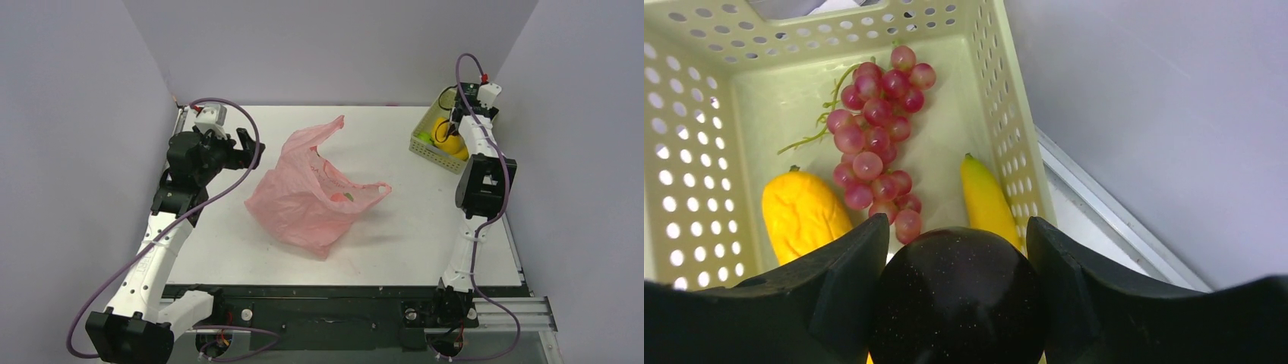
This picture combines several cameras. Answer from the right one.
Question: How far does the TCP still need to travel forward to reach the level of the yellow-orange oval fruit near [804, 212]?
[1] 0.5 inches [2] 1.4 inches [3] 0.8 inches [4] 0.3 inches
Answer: [2]

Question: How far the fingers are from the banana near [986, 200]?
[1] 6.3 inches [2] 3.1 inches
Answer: [2]

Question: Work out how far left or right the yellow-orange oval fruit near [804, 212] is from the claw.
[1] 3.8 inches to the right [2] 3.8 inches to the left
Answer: [2]

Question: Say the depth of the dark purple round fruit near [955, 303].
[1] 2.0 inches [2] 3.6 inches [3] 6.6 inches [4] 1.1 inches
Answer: [2]

